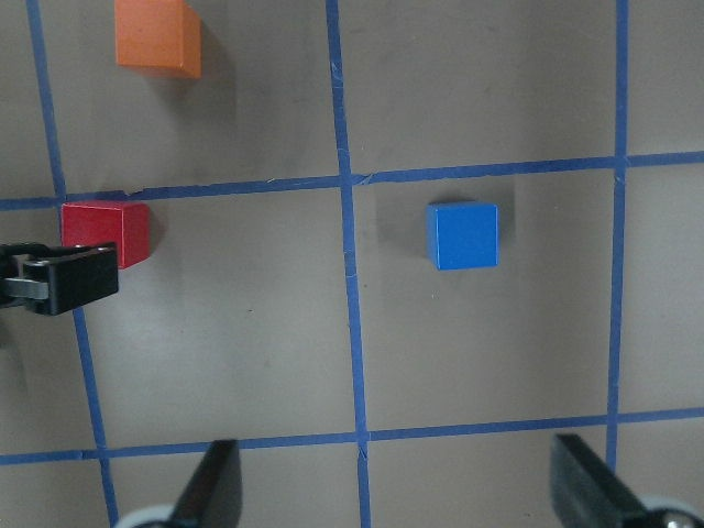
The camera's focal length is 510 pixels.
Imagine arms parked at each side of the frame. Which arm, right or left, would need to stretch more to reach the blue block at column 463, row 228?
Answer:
Left
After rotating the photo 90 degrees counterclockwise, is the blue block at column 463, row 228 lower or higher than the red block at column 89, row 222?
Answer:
Higher
